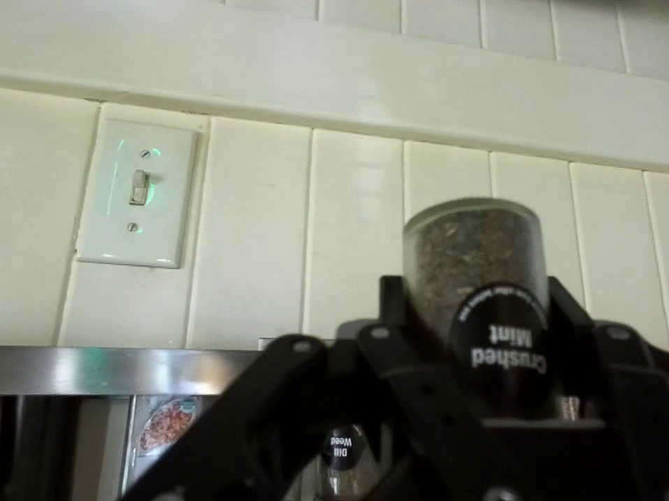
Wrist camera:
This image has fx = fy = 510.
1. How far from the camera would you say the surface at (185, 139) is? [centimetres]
44.3 cm
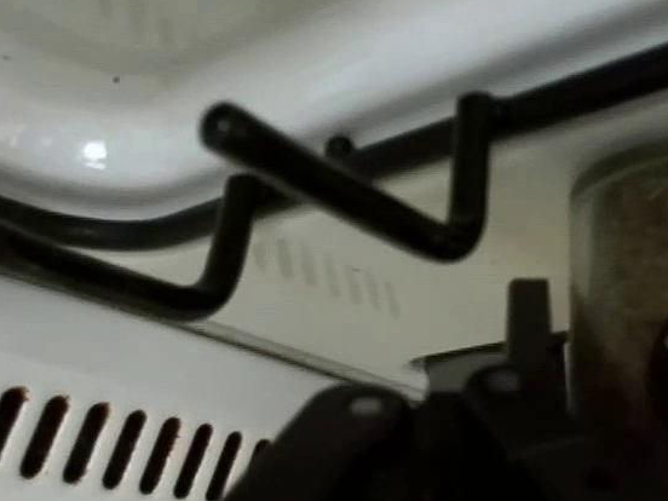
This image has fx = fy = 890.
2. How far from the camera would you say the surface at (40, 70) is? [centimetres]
19.8 cm
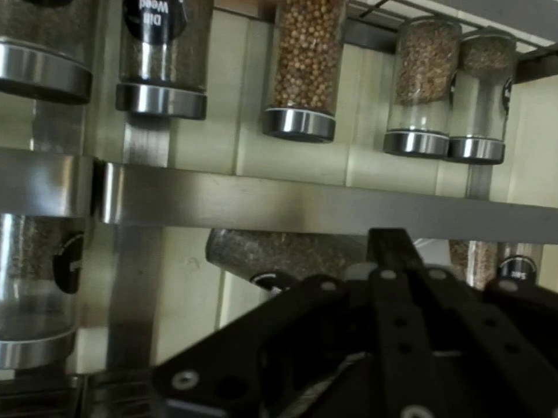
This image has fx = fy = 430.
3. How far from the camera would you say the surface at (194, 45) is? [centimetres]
21.0 cm
